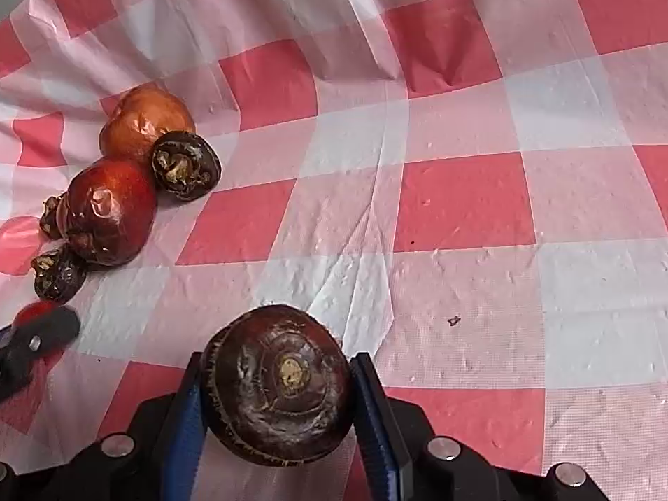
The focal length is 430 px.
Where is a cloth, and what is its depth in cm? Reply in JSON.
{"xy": [499, 62], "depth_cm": 19.3}
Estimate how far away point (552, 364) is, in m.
0.111
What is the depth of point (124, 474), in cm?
7.0
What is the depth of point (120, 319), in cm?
21.5
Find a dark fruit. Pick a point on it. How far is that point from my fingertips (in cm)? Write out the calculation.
Where the fingertips would meet: at (283, 380), depth ≈ 12.9 cm
Dark fruit: at (278, 403), depth ≈ 10.1 cm
Forward = object depth - fingertip depth = 10.1 - 12.9 = -2.8 cm
Right of the fingertips ≈ -0.2 cm
Down from the fingertips ≈ -0.2 cm
Distance = √(forward² + right² + down²) = √((-2.8)² + (-0.2)² + (-0.2)²) = 2.8 cm
